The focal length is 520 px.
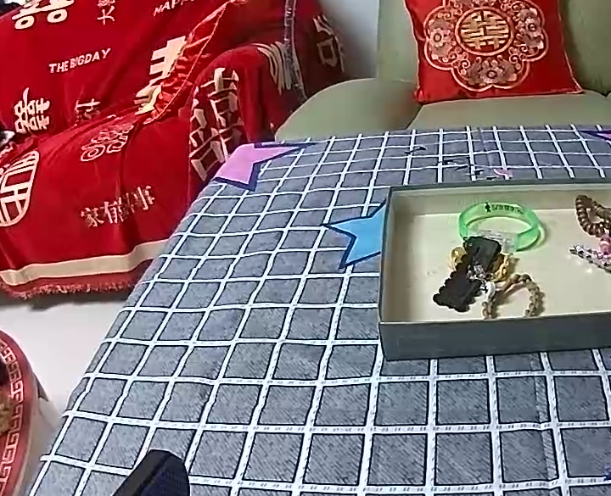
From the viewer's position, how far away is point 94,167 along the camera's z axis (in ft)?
4.36

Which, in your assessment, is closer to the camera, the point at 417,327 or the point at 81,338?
the point at 417,327

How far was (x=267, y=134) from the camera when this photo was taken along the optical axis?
117.9 centimetres

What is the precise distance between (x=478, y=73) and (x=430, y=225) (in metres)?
0.83

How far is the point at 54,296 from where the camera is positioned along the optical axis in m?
1.66

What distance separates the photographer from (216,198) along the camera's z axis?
2.160 ft

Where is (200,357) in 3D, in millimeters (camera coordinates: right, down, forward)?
(-85, 85, 407)

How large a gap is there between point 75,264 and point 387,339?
134.0cm

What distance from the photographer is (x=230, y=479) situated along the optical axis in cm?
30.3

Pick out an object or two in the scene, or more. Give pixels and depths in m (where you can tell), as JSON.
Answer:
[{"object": "green bangle", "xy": [503, 222]}, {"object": "table", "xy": [366, 489], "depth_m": 0.278}, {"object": "tray", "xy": [569, 332], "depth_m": 0.321}]

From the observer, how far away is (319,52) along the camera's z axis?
171.1 centimetres

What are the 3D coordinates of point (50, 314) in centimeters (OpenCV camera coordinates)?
(-84.8, 19.1, 157.2)

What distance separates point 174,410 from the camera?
1.188 feet

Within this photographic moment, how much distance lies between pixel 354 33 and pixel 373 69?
16.3 cm

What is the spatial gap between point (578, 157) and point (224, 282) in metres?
0.46

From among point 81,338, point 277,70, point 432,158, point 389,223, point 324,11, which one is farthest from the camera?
point 324,11

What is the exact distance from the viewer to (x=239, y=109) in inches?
45.92

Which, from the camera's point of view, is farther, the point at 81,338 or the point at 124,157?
the point at 81,338
